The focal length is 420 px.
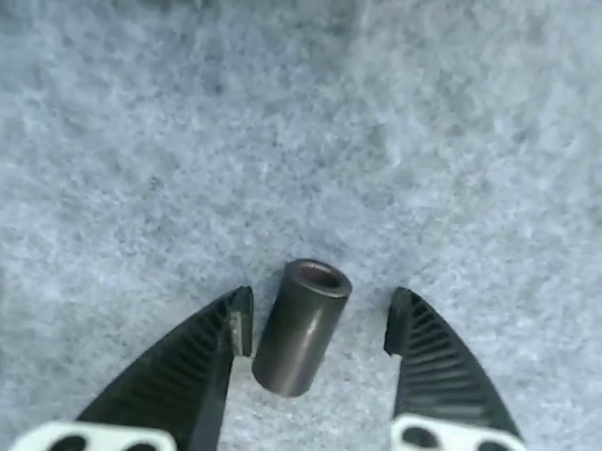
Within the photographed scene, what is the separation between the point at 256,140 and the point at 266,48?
2.1cm

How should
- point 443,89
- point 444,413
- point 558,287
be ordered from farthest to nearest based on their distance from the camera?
point 558,287, point 443,89, point 444,413

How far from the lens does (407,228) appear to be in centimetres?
11.5

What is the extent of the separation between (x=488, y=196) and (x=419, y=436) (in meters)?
0.065

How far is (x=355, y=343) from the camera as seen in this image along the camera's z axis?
0.418 ft

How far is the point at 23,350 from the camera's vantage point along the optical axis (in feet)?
0.406

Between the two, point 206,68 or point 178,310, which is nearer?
point 206,68

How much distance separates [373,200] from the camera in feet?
0.367

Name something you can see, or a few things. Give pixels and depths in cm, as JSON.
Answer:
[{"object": "black sleeve", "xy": [301, 329], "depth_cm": 11.2}]

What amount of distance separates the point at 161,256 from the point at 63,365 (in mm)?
48

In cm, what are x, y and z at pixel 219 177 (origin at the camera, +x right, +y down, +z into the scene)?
(-2.2, -1.2, 10.8)

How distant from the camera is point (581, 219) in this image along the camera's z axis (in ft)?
0.380

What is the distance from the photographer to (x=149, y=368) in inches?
3.57

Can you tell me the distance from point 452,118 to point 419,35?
21 millimetres

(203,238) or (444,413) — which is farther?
(203,238)

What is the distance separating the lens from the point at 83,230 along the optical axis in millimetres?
112

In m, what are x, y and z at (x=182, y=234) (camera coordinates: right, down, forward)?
(-0.033, 0.002, 0.113)

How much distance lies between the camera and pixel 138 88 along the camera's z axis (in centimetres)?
10.0
